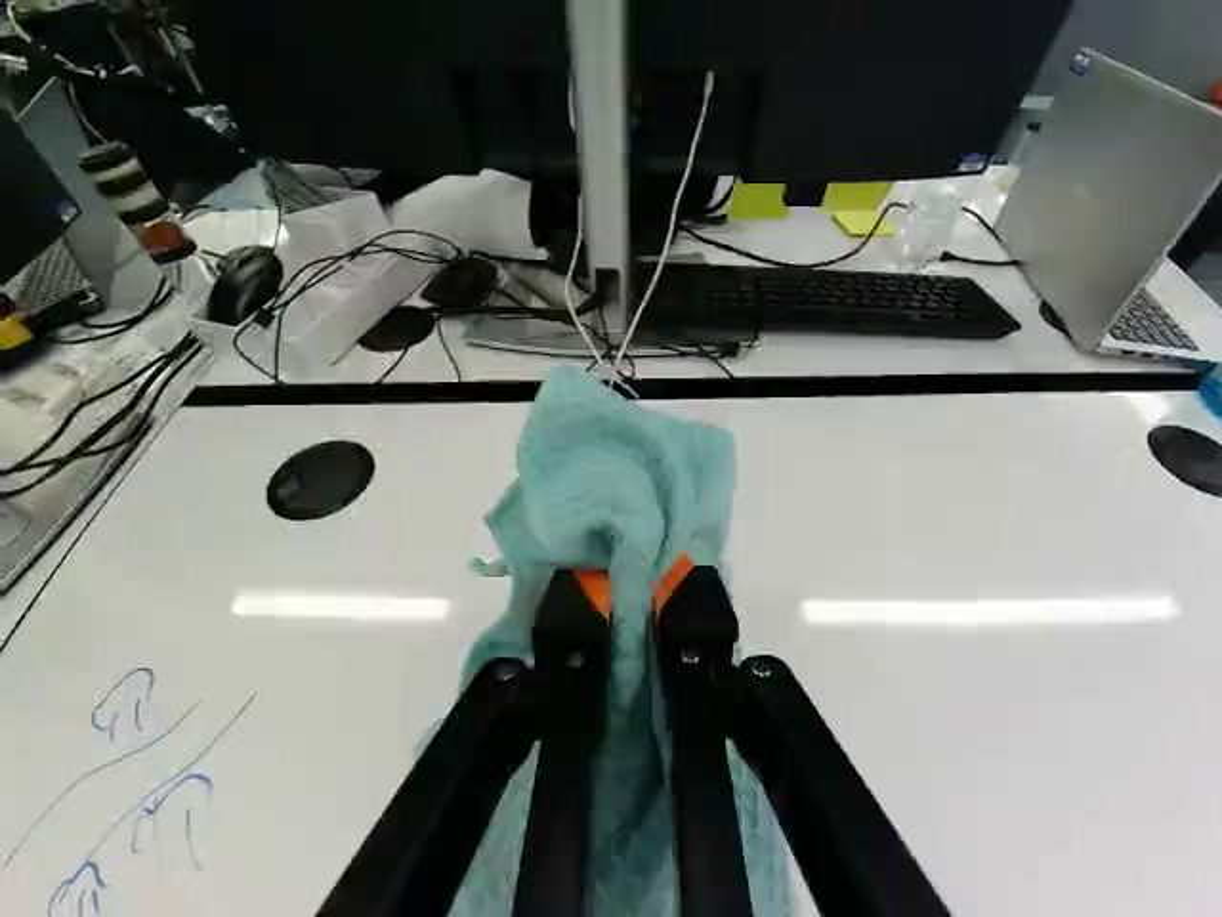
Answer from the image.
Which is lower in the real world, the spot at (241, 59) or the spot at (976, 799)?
spot at (976, 799)
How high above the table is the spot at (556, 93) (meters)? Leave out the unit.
0.209
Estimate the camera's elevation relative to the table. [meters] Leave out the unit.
0.329
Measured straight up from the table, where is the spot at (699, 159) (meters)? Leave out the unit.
0.156
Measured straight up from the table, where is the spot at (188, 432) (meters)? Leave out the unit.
0.000
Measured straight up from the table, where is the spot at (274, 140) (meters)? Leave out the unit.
0.170
